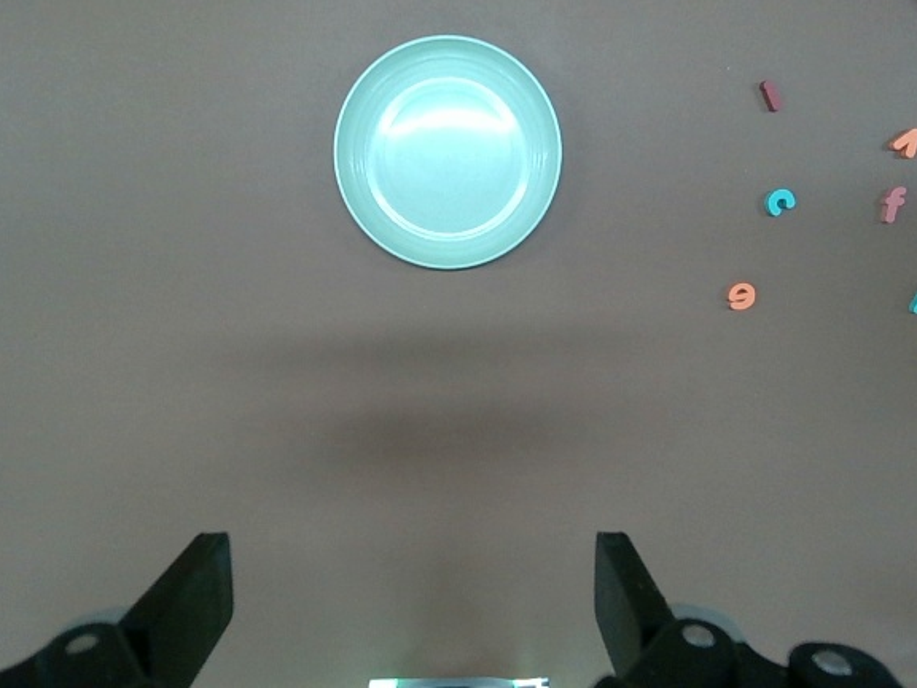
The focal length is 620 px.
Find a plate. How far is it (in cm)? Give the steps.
Location: (446, 150)
Endpoints: (448, 35), (448, 268)
Apparent span = 268 - 35 = 233 px
Physical span: about 19.7 cm
Distance = focal length * physical span / apparent span = 620 * 19.7 / 233 = 52.4 cm
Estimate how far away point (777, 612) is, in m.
0.644
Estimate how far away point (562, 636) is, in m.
0.643
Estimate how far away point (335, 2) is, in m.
0.531
